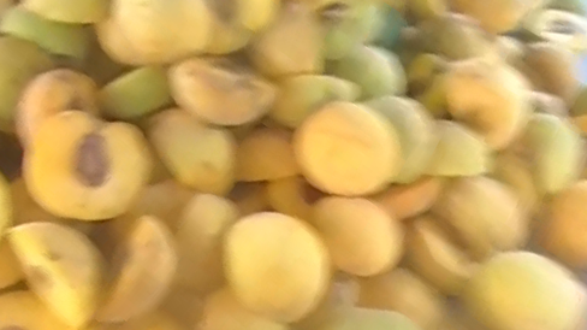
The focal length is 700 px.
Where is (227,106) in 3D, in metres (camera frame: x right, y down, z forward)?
(-0.044, -0.038, 0.463)

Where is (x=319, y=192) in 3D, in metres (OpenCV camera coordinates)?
(0.018, 0.019, 0.494)

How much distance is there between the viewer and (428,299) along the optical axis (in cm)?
49.5

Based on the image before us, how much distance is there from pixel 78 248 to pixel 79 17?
0.17 m

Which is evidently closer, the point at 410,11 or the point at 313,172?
the point at 313,172

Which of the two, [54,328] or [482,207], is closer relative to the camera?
[54,328]

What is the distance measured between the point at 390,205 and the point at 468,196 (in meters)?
0.06

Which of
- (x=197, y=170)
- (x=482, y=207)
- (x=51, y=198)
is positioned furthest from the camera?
(x=482, y=207)

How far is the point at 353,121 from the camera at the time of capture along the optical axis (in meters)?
0.46

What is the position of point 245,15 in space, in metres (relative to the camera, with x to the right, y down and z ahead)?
(-0.033, -0.102, 0.484)

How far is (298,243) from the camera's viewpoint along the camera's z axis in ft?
1.46

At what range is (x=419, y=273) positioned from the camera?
503 mm

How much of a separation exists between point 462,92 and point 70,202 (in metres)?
0.29

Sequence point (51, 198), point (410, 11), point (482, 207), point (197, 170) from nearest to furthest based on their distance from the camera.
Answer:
1. point (51, 198)
2. point (197, 170)
3. point (482, 207)
4. point (410, 11)

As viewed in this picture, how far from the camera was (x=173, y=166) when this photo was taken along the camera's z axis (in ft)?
1.50

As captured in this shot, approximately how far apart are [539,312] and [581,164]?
5.72 inches

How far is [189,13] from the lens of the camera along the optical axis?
0.45m

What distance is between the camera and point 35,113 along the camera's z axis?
0.44 meters

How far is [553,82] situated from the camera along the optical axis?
2.212 ft

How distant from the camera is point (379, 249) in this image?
47.0 centimetres

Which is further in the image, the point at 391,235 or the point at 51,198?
the point at 391,235

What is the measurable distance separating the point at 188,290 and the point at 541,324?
0.23 metres

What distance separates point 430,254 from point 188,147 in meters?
0.19
